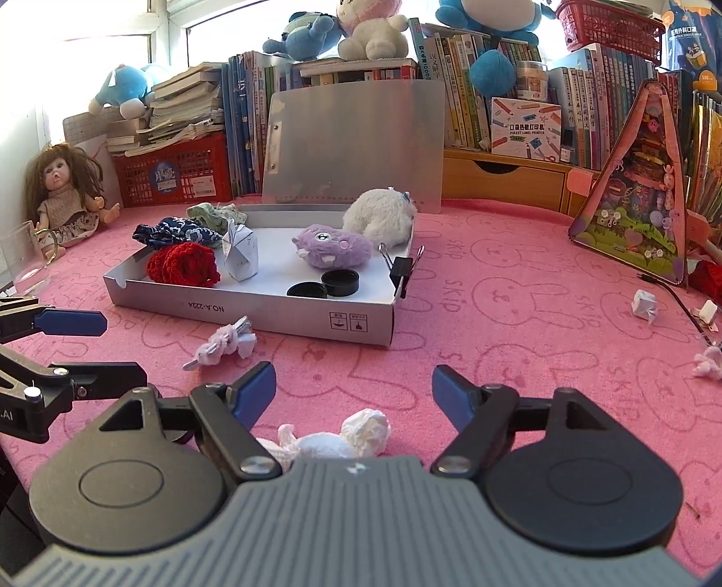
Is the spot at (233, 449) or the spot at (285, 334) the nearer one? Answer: The spot at (233, 449).
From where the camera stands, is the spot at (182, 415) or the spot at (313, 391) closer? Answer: The spot at (182, 415).
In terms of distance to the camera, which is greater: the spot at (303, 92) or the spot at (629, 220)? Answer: The spot at (303, 92).
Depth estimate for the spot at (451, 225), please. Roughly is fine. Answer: 44 cm.
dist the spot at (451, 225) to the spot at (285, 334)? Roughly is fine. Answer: 29 cm.
